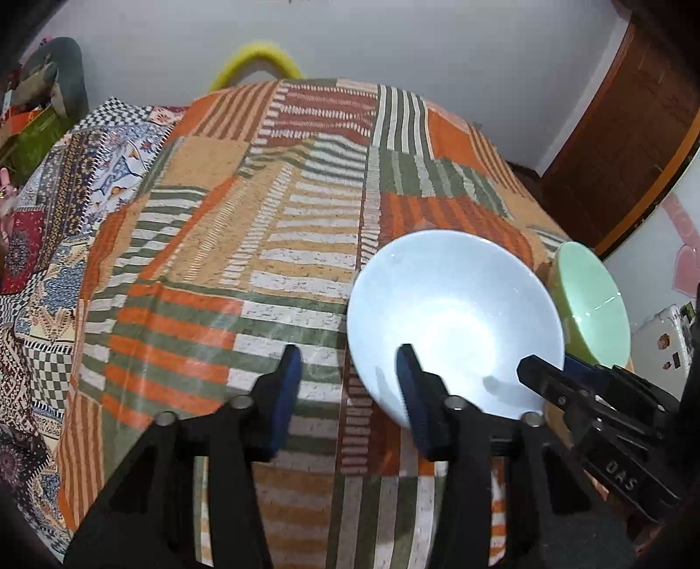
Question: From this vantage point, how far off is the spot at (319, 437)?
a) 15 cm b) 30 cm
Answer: a

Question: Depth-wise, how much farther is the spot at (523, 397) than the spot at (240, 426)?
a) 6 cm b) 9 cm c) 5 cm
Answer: a

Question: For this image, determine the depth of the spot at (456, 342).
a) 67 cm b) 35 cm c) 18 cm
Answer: c

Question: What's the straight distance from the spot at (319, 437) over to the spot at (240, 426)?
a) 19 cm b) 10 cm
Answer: b

